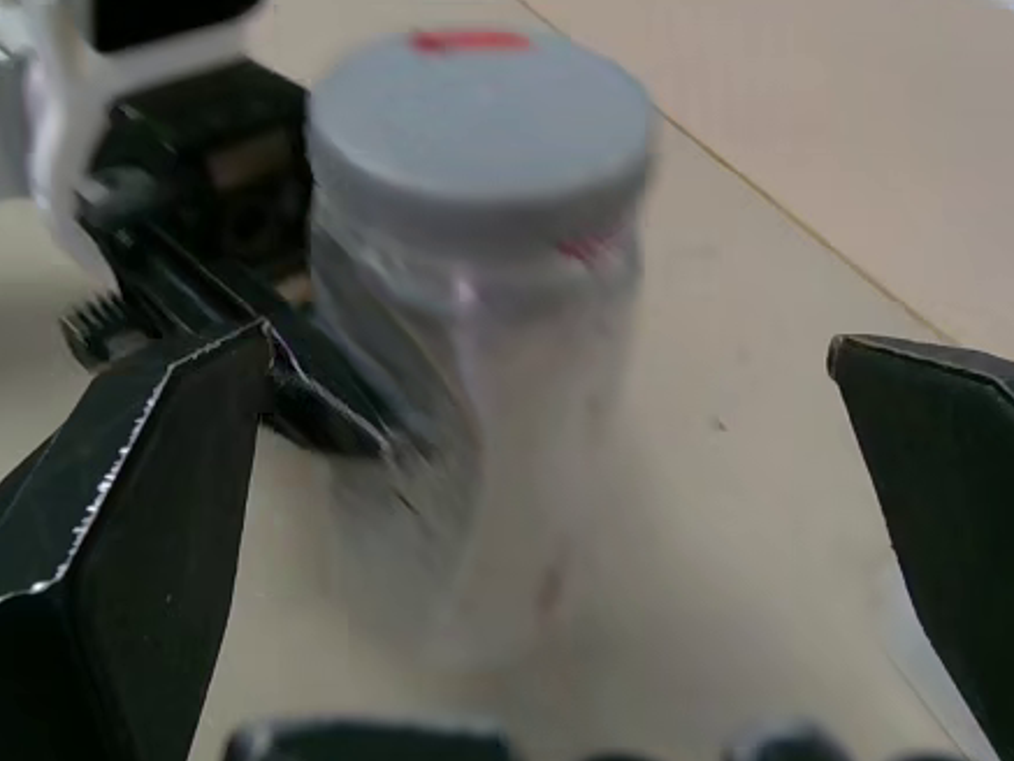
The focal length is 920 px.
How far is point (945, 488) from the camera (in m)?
0.08
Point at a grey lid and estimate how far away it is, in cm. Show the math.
Pixel: (483, 142)
Edges: (309, 141), (650, 141)
Apparent size = 650 - 309 = 341 px
Actual size ≈ 4.6 cm
Depth = focal length × actual size / apparent size = 920 × 4.6 / 341 = 12.4 cm
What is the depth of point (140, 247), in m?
0.18
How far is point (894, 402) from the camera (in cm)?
9.1
